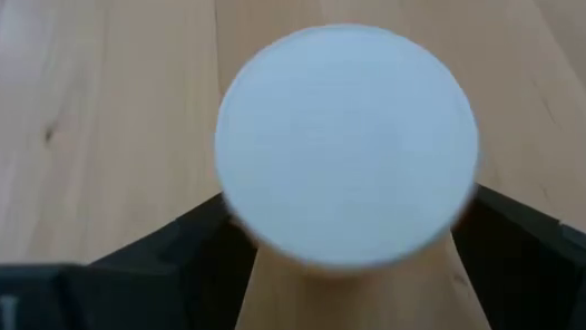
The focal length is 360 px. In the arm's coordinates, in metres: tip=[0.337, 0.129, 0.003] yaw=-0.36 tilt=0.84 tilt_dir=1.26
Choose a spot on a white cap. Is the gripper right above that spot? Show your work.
White cap: at (349, 136)
Going straight down, the gripper lands at: (360, 198)
Offset right in the image: about -0.003 m
Offset up in the image: about -0.003 m
Image right, in the arm's axes = (cos(yaw), sin(yaw)) = (cos(-0.36), sin(-0.36)) = (0.936, -0.352)
Image up, in the arm's axes = (-sin(yaw), cos(yaw)) = (0.352, 0.936)
Move = offset right * image right + offset up * image up = -0.003 * (0.936, -0.352) + (-0.003) * (0.352, 0.936) = (-0.004, -0.002) m
New position = tip + move = (0.337, 0.129) + (-0.004, -0.002) = (0.333, 0.127) m
Length of the move = sqrt((-0.004)^2 + (-0.002)^2) = 0.004 m
Lined up (within 0.02 m)? 0.004 < 0.02, so yes
